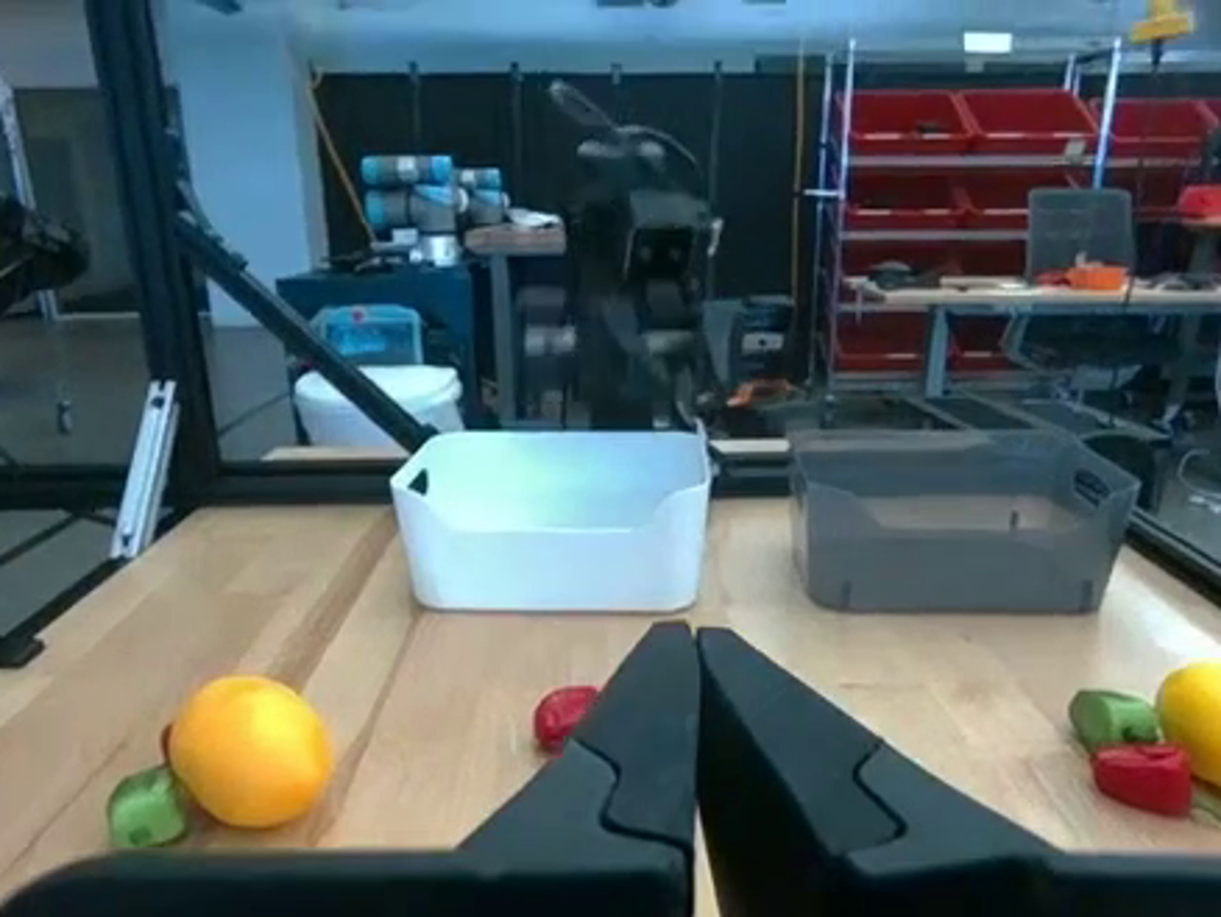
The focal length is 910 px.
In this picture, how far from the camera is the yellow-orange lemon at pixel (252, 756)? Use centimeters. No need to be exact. ~35 centimeters
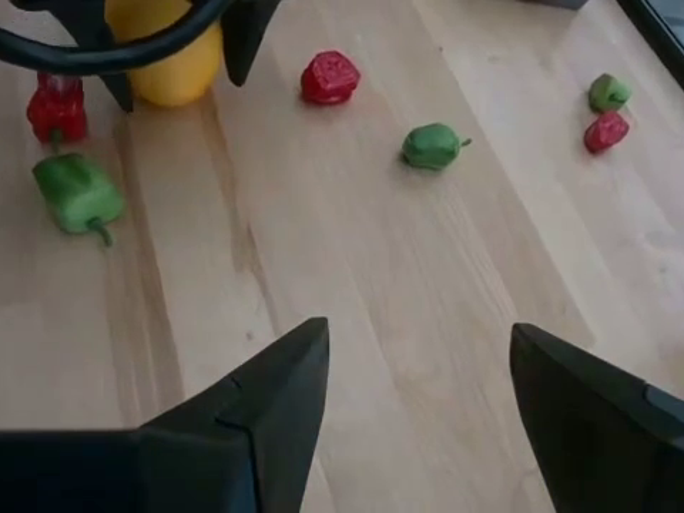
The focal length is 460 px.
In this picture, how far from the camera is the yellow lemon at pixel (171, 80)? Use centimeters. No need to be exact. ~24 centimeters
